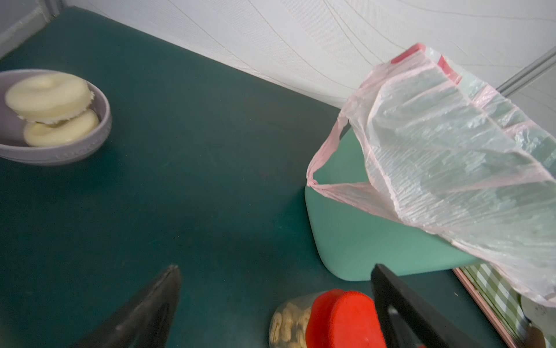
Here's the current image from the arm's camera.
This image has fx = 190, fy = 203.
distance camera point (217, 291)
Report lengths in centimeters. 23.8
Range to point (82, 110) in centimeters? 22.7
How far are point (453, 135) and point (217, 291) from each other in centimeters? 27.7
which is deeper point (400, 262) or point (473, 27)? point (473, 27)
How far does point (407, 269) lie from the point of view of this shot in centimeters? 22.1
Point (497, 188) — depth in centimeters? 13.1
